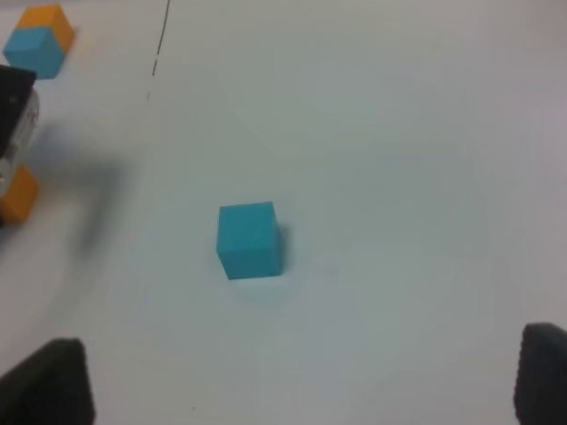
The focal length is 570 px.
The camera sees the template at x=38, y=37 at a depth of 58.0 centimetres.
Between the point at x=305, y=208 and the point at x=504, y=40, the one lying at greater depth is the point at x=504, y=40.
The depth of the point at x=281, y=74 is 56.2 centimetres.
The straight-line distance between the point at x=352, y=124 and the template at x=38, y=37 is 33.1 centimetres.
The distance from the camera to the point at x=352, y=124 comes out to 50.7 centimetres.
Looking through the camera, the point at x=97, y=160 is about 50.8 centimetres away.
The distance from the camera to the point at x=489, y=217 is 43.0 centimetres.
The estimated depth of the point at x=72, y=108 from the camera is 55.8 centimetres.
